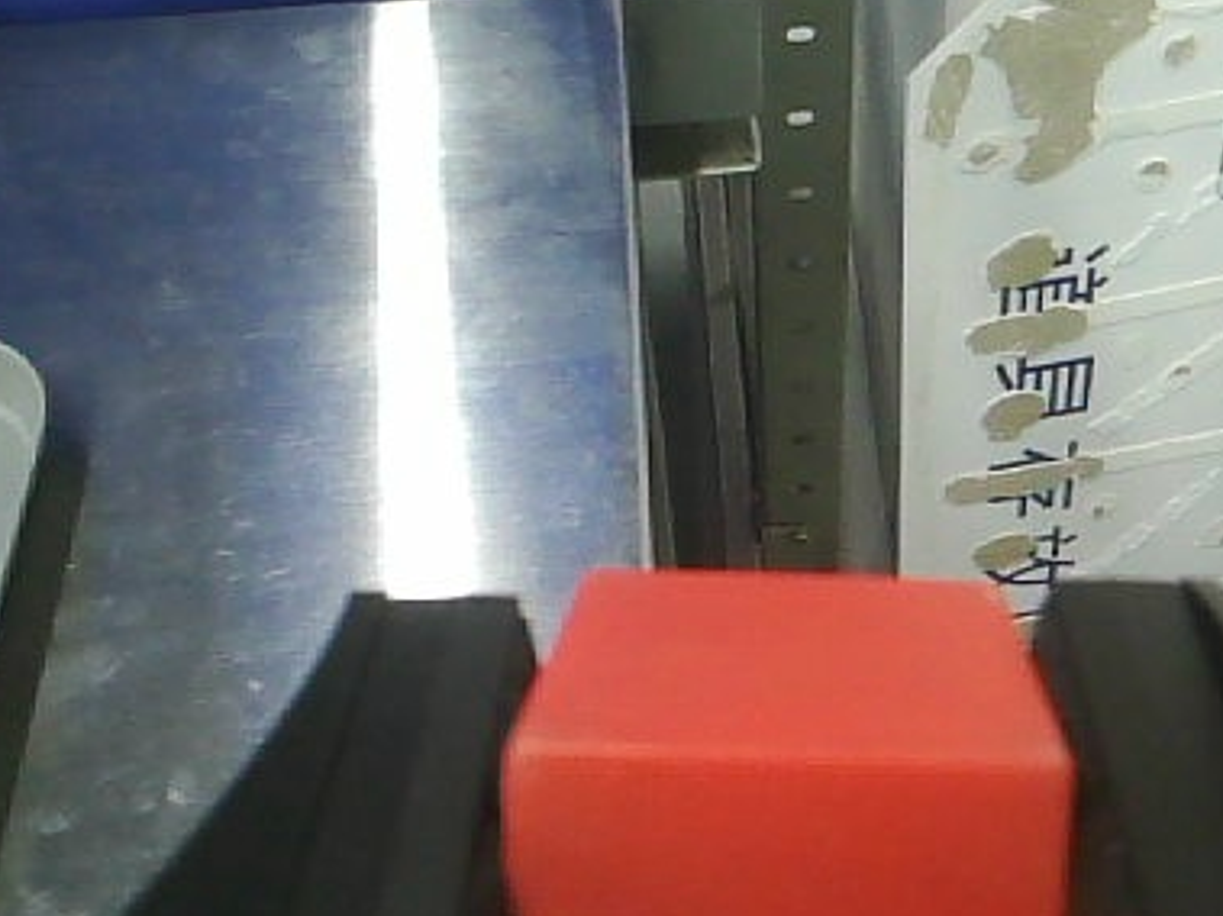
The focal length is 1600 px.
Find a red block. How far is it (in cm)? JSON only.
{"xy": [792, 785], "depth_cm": 9.0}
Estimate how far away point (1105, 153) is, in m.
0.85
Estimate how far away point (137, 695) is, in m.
0.34
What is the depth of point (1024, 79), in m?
0.81
